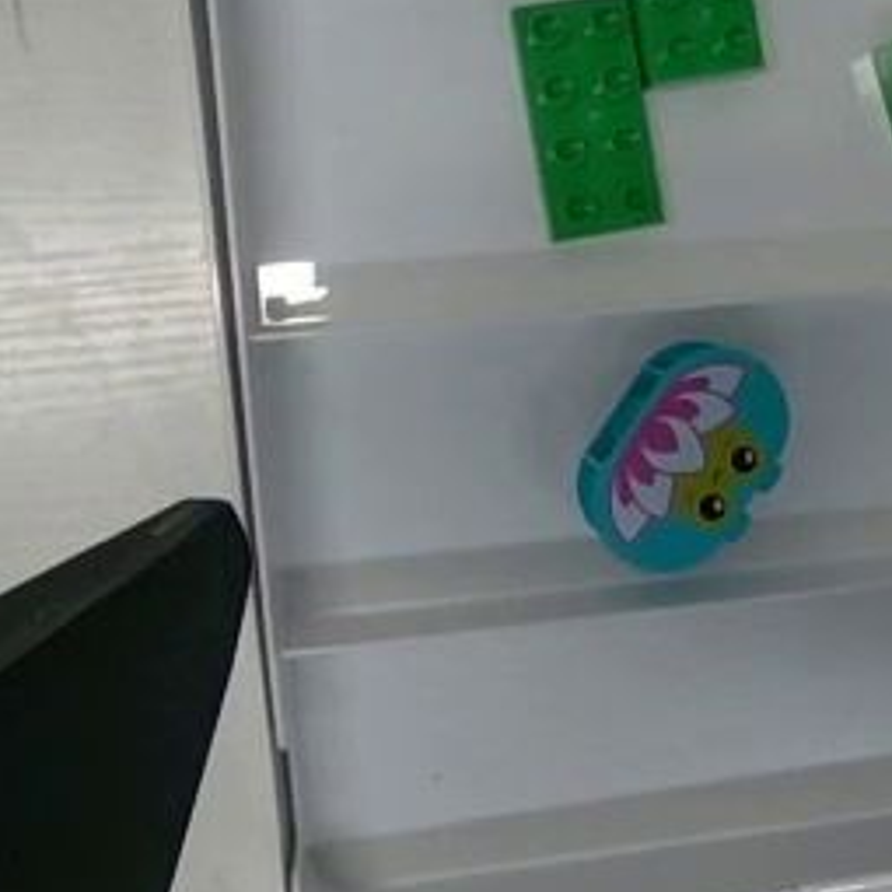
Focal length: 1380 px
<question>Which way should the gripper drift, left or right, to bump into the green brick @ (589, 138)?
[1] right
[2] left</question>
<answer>[1] right</answer>
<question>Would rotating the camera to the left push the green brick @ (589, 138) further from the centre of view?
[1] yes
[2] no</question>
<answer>[1] yes</answer>
